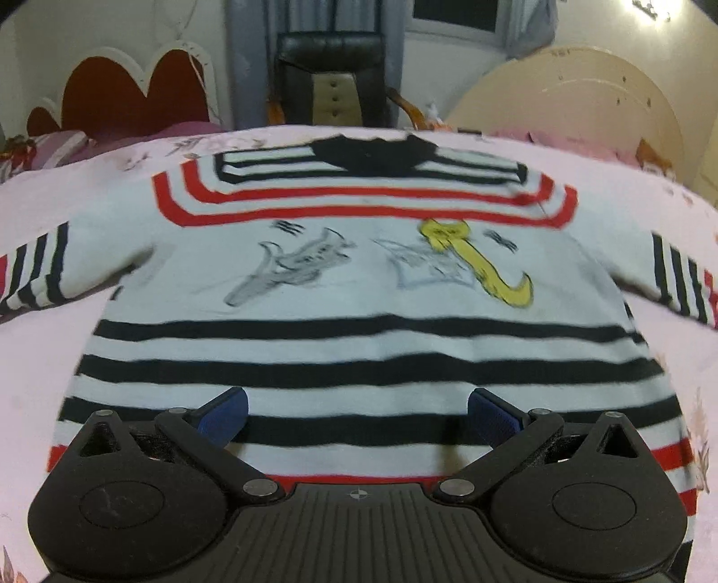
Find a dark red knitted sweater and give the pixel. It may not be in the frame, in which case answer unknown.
unknown
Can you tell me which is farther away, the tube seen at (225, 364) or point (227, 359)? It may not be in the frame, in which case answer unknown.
unknown
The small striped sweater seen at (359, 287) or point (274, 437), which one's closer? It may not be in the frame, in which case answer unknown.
Point (274, 437)
